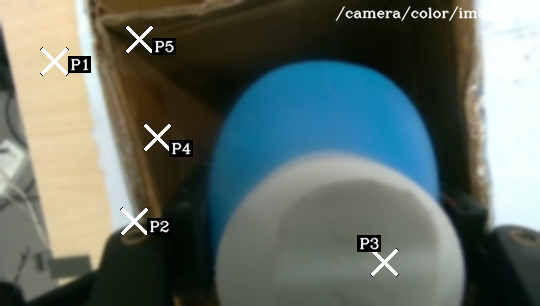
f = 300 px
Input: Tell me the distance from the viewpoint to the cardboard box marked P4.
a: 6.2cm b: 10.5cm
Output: b
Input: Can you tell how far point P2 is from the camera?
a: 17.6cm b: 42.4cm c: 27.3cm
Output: c
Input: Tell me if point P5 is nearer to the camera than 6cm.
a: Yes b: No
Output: b
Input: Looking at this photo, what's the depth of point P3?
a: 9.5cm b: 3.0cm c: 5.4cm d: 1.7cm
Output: c
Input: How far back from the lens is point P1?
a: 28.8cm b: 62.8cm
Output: a
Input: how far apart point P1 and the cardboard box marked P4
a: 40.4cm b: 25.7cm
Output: b
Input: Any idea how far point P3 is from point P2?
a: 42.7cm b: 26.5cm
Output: b
